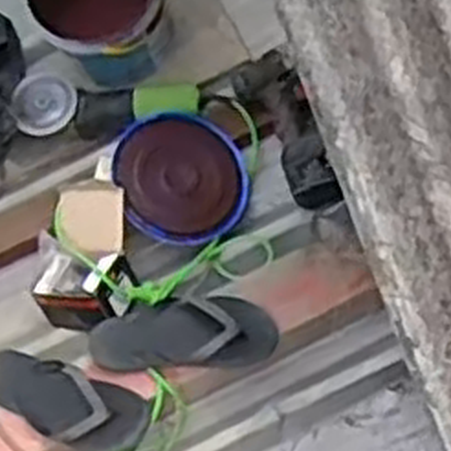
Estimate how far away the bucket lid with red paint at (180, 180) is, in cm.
161.8
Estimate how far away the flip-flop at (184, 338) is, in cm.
149.6
